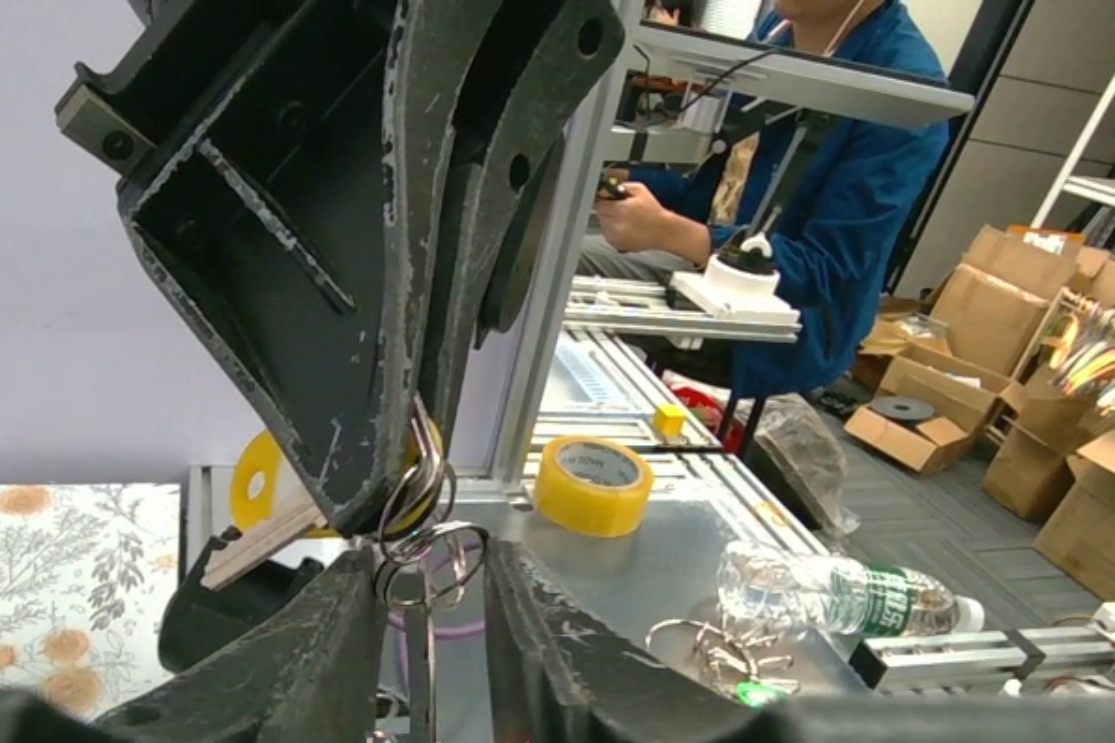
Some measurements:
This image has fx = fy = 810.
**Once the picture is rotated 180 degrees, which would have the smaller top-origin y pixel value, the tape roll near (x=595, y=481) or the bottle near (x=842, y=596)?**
the bottle

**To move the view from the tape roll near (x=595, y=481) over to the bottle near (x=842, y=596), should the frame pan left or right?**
right

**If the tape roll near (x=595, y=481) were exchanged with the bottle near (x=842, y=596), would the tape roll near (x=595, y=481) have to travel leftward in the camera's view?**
no

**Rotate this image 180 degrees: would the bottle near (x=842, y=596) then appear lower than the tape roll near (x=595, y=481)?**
no

